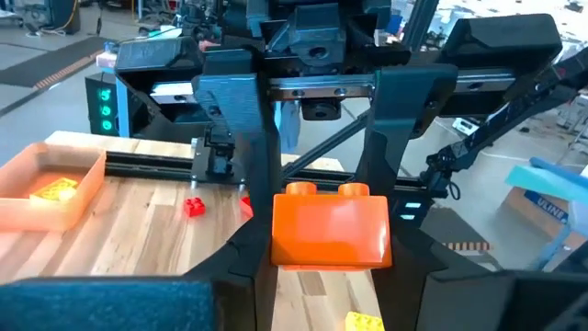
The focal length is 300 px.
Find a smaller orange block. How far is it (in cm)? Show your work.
Location: (332, 228)
Edges: (273, 226), (389, 226)
Size in pixels = 389 - 273 = 116 px
True size: about 3.3 cm
Distance = focal length * true size / size in pixels = 300 * 3.3 / 116 = 8.5 cm
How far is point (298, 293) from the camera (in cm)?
47.2
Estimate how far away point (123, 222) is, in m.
0.525
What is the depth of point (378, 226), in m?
0.084
